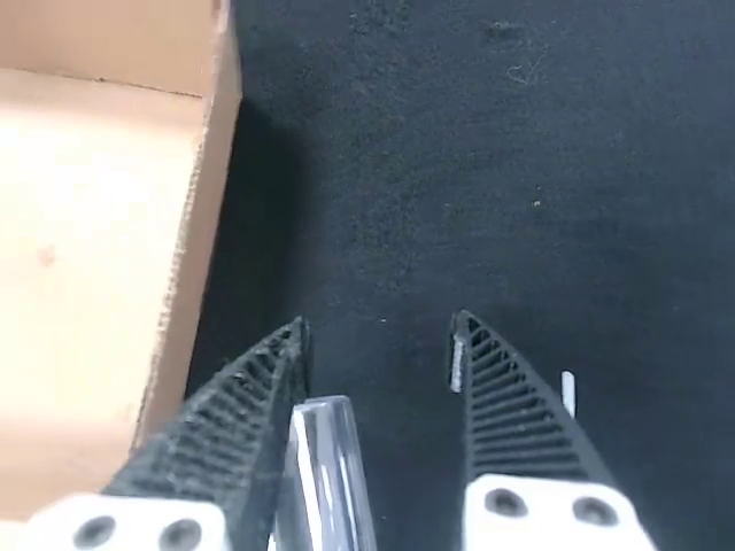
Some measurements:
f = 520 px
Prompt: Assess if the worktop seen at (517, 172) is at a larger distance from the camera than the cardboard box seen at (201, 230).
A. Yes
B. No
Response: A.

Prompt: How much extra distance from the camera does the surface at (79, 43) have compared with the surface at (72, 511)?
A. 4.1 inches
B. 5.7 inches
C. 7.9 inches
D. 2.9 inches
Response: A.

Prompt: Determine the distance from the worktop seen at (517, 172) to the surface at (139, 77).
A. 1.8 inches
B. 3.2 inches
C. 5.8 inches
D. 10.5 inches
Response: C.

Prompt: How far back from the lens is the surface at (613, 35)?
A. 4.7 inches
B. 9.0 inches
Response: B.

Prompt: So how far is the cardboard box seen at (201, 230) from the surface at (79, 43)?
A. 6.2 inches
B. 3.4 inches
C. 11.4 inches
Response: B.

Prompt: Please report the distance between the lens and the surface at (370, 534).
A. 6.3 inches
B. 2.9 inches
Response: A.

Prompt: I want the one farther from the camera, the surface at (477, 83) or the surface at (225, 36).
A. the surface at (477, 83)
B. the surface at (225, 36)
Response: A.

